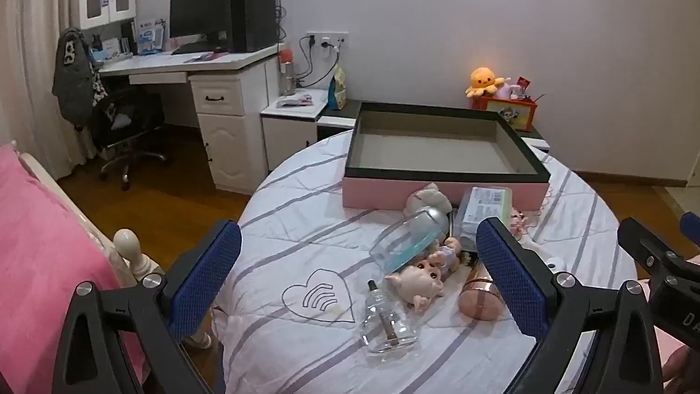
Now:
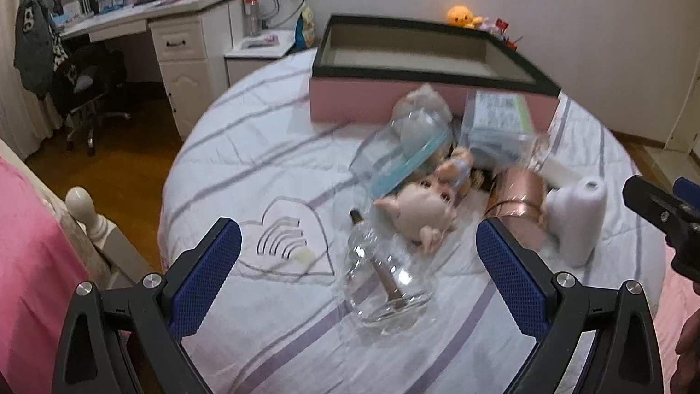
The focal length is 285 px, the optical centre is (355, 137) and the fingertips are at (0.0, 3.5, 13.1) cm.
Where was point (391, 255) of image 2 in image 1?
[393, 312]
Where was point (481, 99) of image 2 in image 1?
[475, 195]
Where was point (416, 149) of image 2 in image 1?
[418, 239]
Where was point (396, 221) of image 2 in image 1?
[398, 290]
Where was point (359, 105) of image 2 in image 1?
[381, 197]
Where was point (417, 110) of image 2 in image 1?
[422, 210]
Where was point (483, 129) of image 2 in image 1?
[470, 223]
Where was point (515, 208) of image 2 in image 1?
[485, 285]
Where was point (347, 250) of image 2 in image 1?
[364, 307]
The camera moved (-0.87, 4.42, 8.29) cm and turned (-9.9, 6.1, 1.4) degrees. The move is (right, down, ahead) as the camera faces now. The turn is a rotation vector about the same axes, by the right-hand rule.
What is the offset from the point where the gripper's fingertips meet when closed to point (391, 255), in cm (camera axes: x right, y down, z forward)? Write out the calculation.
Same point in image 1: (393, 312)
Lens distortion: too large to triangulate
Depth by eye ≈ 16.2 cm
Right of the camera ≈ 2.2 cm
Down from the camera ≈ 7.2 cm
From the fingertips = (right, down, depth) - fingertips = (2.2, 7.2, 16.2) - (0.0, 3.5, 13.1) = (2.2, 3.7, 3.1) cm
Between the fingers? no
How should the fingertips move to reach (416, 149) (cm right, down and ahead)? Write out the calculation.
Same point in image 1: (418, 239)
Lens distortion: too large to triangulate
Depth by eye ≈ 22.6 cm
Right of the camera = (x - centre x) · depth / focal length = (416 - 355) · 22.6 / 285 = 4.8 cm
Down from the camera = (y - centre y) · depth / focal length = (149 - 137) · 22.6 / 285 = 1.0 cm
From the fingertips = (right, down, depth) - fingertips = (4.8, 1.0, 22.6) - (0.0, 3.5, 13.1) = (4.8, -2.5, 9.5) cm
Between the fingers? no
